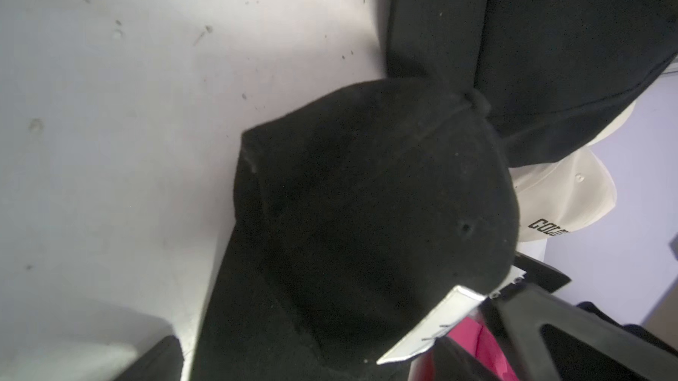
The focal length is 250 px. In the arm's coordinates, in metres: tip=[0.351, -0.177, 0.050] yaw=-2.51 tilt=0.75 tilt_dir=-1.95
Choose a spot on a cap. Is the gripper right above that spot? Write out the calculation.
Cap: pixel (422, 168)
Where the gripper would land: (276, 321)
Error right in the picture: about 0.024 m
Error up in the picture: about 0.063 m
Picture right, in the arm's axes = (cos(yaw), sin(yaw)) = (cos(-2.51), sin(-2.51)) = (-0.807, -0.590)
Picture up, in the arm's axes = (-sin(yaw), cos(yaw)) = (0.590, -0.807)
Move = error right * picture right + error up * picture up = 0.024 * (-0.807, -0.590) + 0.063 * (0.590, -0.807) = (0.018, -0.065) m
Target = tip + move = (0.351, -0.177) + (0.018, -0.065) = (0.369, -0.242) m
Length of the move = sqrt(0.018^2 + (-0.065)^2) = 0.067 m
Lined up (within 0.02 m)? 0.067 >= 0.02, so no
